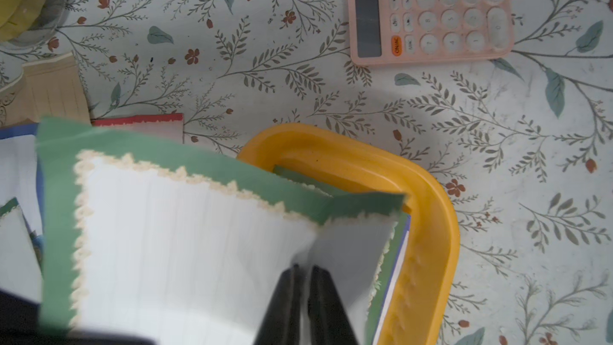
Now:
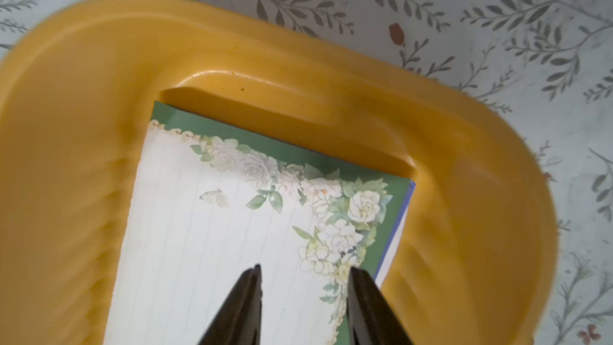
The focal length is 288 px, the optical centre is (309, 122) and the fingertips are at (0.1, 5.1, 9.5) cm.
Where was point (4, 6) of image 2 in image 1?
[209, 118]
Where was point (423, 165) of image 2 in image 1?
[414, 206]
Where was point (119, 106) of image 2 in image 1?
[262, 166]
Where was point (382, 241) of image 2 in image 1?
[394, 251]
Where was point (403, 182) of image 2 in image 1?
[403, 214]
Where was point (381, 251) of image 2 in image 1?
[394, 258]
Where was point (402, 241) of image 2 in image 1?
[406, 253]
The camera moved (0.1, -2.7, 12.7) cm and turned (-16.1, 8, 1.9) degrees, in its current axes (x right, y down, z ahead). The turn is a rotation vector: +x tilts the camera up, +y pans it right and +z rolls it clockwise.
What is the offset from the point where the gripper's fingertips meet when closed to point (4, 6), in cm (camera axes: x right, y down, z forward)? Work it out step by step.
Same point in image 1: (209, 118)
Lens distortion: small
Corrected for the turn = (209, 118) rotated by (16.1, -8, -1.9) degrees = (154, 36)
Shift in x = 154 - 4 = 150 px
Pixels from centre = 154 - 309 = -155 px
Depth = (focal length * move right - pixels from centre * move ahead) / shift = (288 * 0.1 - (-155) * 12.7) / 150 = (28.8 - (-1968.5)) / 150 = 1997.3 / 150 = 13.3 cm
Right of the camera ≈ -14.1 cm
Down from the camera ≈ -5.0 cm
Offset = (right, down, depth) - fingertips = (-14.1, -5.0, 13.3) - (0.1, 5.1, 9.5) = (-14.2, -10.1, 3.8) cm
Is that point where the fingertips would close? no
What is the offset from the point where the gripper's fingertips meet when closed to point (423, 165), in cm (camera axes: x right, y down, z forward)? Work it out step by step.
Same point in image 1: (414, 206)
Lens distortion: small
Corrected for the turn = (414, 206) rotated by (16.1, -8, -1.9) degrees = (368, 119)
Shift in x = 368 - 423 = -55 px
Pixels from centre = 368 - 309 = 59 px
Depth = (focal length * move right - pixels from centre * move ahead) / shift = (288 * 0.1 - 59 * 12.7) / (-55) = (28.8 - 749.3) / (-55) = -720.5 / (-55) = 13.1 cm
Right of the camera ≈ 5.2 cm
Down from the camera ≈ 1.8 cm
Offset = (right, down, depth) - fingertips = (5.2, 1.8, 13.1) - (0.1, 5.1, 9.5) = (5.1, -3.3, 3.6) cm
Is that point where the fingertips would close? no
